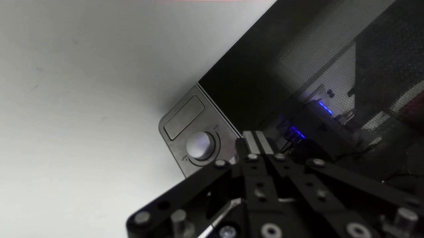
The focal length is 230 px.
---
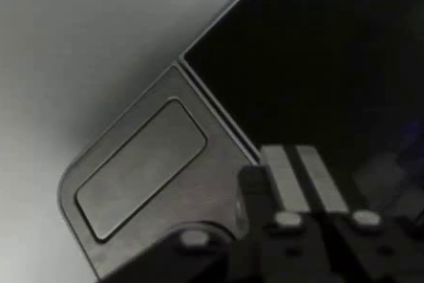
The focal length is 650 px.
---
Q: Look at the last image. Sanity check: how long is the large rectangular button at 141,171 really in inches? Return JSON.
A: {"value_in": 2.3}
